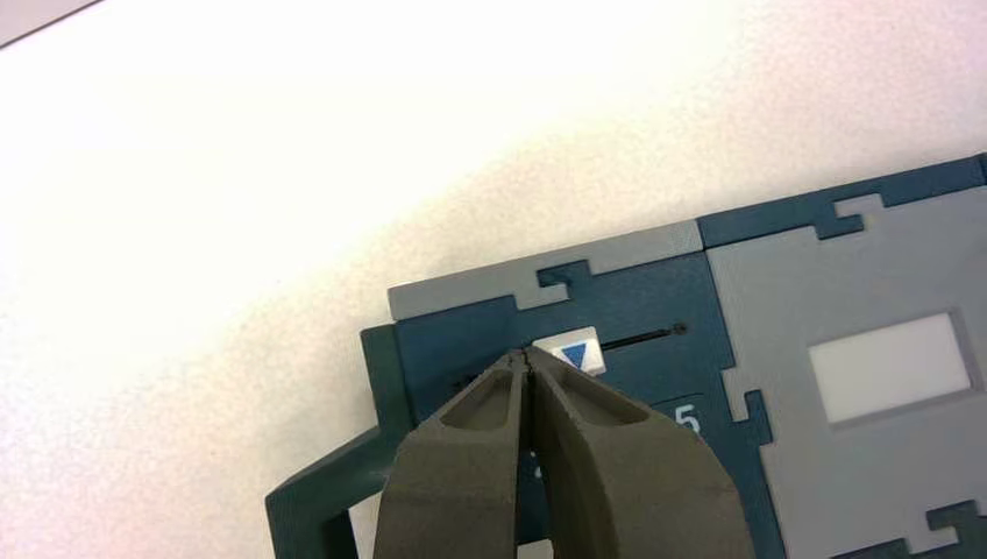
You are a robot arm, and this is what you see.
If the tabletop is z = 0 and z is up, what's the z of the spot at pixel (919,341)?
85 mm
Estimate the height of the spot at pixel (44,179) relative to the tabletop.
0 mm
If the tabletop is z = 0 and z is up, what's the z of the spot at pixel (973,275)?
86 mm
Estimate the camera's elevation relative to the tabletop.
240 mm
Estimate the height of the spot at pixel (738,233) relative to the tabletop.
86 mm
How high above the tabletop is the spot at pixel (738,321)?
87 mm
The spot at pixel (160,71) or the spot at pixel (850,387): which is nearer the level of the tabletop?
The spot at pixel (160,71)
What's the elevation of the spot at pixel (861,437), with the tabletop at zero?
86 mm
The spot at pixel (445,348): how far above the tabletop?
87 mm
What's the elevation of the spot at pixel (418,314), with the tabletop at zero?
86 mm
